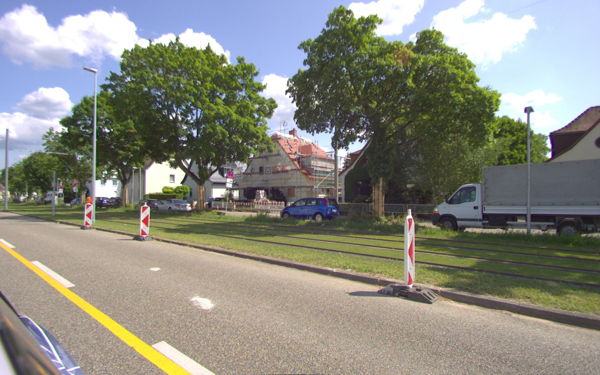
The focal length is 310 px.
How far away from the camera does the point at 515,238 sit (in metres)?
10.7

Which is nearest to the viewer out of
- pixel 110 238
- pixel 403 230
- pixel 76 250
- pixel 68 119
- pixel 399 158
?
pixel 76 250

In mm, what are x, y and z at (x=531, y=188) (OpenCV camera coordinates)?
(8348, 64, 11012)

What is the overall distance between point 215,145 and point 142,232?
1473cm

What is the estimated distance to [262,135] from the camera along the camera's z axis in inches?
1051

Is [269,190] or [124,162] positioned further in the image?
[269,190]

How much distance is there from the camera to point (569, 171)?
11170 millimetres

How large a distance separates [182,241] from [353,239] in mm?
5968

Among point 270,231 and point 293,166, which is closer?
point 270,231

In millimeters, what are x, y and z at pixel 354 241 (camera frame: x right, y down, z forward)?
(2091, 1881, 11035)

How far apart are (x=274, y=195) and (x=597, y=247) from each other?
30.7m

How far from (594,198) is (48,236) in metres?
20.0

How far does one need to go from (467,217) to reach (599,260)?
588 cm

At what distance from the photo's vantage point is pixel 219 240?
36.4 ft

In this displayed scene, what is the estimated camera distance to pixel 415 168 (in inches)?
926

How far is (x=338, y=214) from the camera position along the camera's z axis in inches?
743

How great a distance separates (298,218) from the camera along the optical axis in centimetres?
1945

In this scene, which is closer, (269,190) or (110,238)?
(110,238)

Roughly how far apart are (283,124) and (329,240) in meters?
29.4

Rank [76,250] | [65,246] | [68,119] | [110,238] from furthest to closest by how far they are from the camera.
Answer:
[68,119]
[110,238]
[65,246]
[76,250]

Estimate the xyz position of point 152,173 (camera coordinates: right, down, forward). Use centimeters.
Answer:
(-2782, -251, 6086)

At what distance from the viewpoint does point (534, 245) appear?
9.74 metres

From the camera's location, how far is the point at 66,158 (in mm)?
45270
